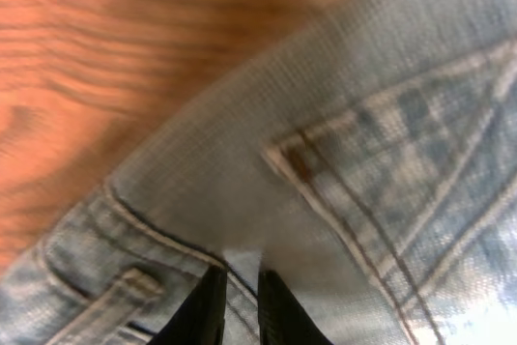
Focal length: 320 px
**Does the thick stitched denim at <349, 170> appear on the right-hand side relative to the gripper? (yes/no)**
Yes.

